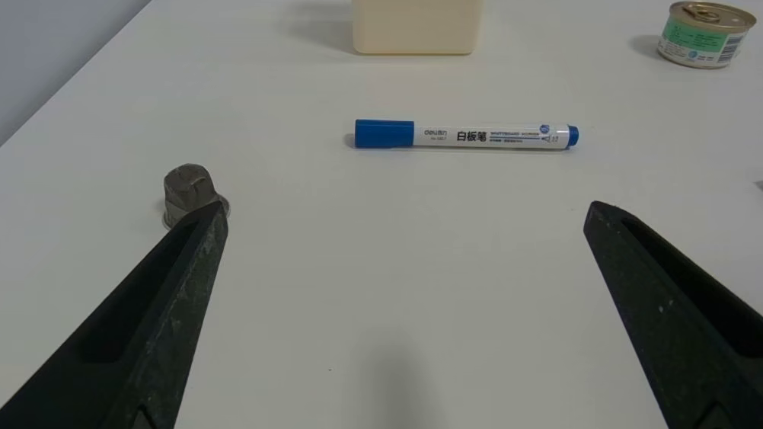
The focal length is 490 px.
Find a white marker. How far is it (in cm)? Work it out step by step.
Pixel: (381, 133)
Edge pixels: (355, 133), (578, 136)
Apparent span = sqrt((578 - 355)**2 + (136 - 133)**2) = 223 px
True span ~ 14.4 cm
Distance = focal length * true span / apparent span = 490 * 14.4 / 223 = 31.6 cm
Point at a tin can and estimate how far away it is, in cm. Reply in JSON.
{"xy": [705, 30], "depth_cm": 40.1}
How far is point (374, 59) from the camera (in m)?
0.431
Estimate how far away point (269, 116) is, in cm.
35.7
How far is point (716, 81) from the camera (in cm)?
40.2
